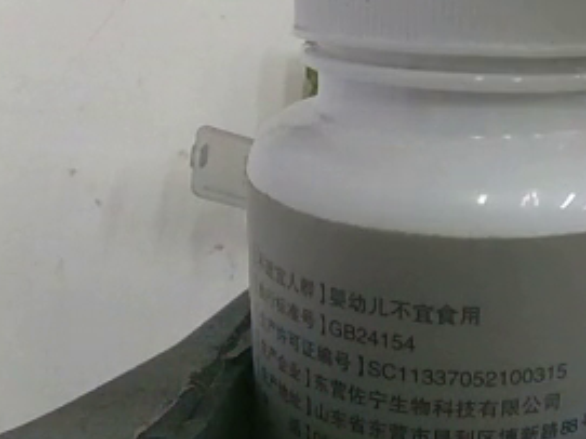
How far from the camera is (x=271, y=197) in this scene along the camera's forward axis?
9.1 centimetres

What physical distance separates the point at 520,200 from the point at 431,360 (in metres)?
0.018

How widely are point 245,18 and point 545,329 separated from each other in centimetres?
30.4

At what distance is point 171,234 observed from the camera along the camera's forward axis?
0.318 metres

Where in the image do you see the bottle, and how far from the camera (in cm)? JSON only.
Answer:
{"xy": [455, 167], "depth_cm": 8.0}

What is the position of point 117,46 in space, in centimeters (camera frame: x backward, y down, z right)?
(-36.0, -7.0, -6.9)

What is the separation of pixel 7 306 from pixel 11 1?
0.137m

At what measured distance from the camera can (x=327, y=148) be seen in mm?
88

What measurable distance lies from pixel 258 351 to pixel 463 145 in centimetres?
3.7

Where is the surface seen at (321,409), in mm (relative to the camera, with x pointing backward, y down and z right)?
(-91, 20, 3)

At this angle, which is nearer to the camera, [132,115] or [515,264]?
[515,264]

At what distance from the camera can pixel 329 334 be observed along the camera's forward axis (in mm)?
88

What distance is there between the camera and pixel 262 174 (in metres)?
0.093

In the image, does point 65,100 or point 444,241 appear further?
point 65,100

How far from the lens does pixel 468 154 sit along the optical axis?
8.1 centimetres

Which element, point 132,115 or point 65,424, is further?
point 132,115

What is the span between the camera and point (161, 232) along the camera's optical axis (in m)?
0.319

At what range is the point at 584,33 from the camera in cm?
7.8
